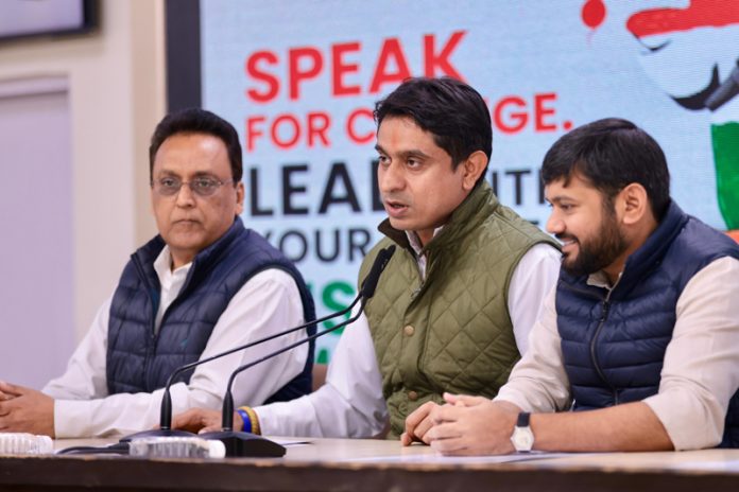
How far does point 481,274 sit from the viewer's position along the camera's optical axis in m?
5.75

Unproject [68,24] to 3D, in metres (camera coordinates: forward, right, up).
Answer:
(9.16, -1.18, 0.87)

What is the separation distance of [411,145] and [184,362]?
1.15m

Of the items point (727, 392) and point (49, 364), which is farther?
point (49, 364)

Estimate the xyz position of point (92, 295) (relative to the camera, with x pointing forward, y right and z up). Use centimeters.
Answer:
(920, -109, -19)

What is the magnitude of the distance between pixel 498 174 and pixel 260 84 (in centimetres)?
127

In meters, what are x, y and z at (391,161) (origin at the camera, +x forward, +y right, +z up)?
(5.77, 0.05, 0.21)

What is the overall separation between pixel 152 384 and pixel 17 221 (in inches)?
134

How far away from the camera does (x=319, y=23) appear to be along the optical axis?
335 inches

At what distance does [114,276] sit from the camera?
9121 mm

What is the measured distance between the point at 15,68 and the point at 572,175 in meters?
4.90

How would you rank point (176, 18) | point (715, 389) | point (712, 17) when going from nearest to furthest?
point (715, 389)
point (712, 17)
point (176, 18)

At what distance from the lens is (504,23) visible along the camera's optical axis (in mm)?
7954

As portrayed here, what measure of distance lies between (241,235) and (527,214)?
47.1 inches

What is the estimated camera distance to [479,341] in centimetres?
569

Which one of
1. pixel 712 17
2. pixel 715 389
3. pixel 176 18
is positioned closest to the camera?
pixel 715 389

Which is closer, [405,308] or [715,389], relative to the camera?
[715,389]

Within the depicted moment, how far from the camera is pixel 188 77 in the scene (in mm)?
8906

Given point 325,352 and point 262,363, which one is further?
point 325,352

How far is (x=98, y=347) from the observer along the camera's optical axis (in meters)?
7.11

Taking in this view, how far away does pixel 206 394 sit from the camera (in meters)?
6.23

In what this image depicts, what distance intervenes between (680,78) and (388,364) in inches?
72.4

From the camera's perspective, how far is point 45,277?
9.72 m
